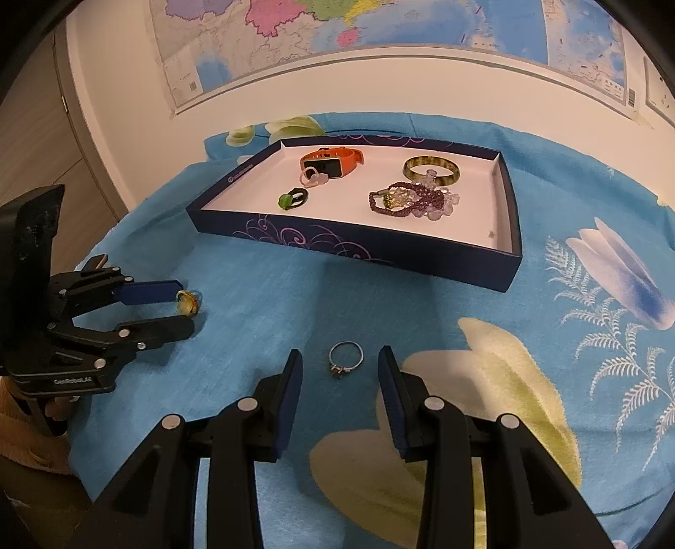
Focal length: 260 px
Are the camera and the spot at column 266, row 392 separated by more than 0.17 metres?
no
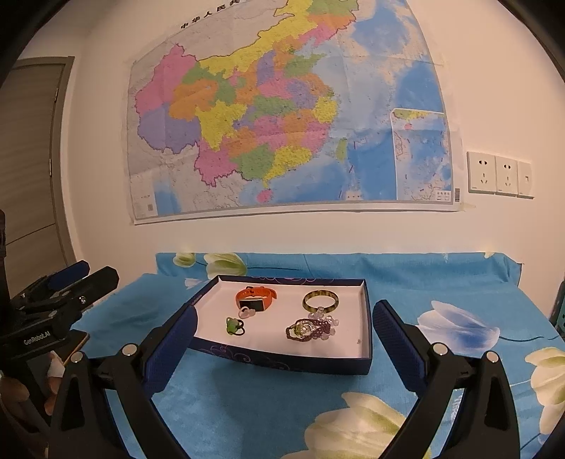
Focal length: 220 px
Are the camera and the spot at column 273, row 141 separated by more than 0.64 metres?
no
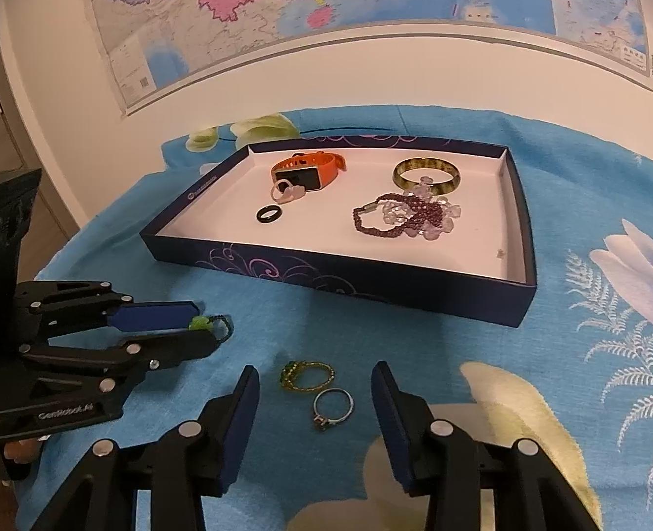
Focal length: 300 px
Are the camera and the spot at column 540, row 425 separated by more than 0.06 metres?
yes
